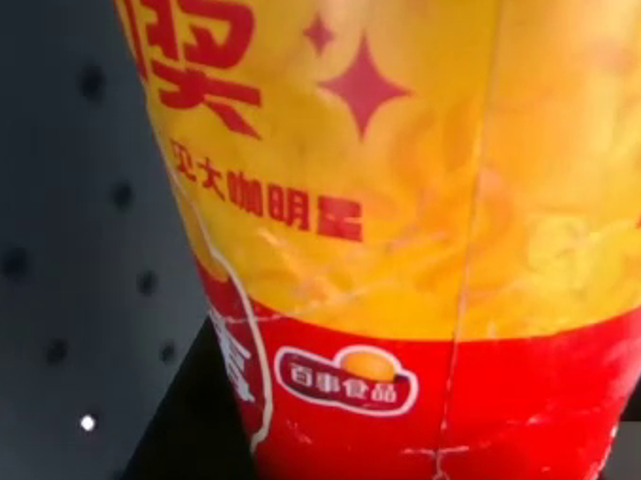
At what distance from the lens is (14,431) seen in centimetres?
12.3

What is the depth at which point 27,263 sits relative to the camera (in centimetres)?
11.1

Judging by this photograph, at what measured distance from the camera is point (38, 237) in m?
0.112

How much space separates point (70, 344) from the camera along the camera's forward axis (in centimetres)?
12.7

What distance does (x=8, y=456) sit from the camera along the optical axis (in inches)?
4.86

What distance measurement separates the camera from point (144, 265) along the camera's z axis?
13.7 centimetres

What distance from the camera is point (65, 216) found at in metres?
0.115

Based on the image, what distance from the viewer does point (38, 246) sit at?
0.369 ft

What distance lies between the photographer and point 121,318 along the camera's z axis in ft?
0.446
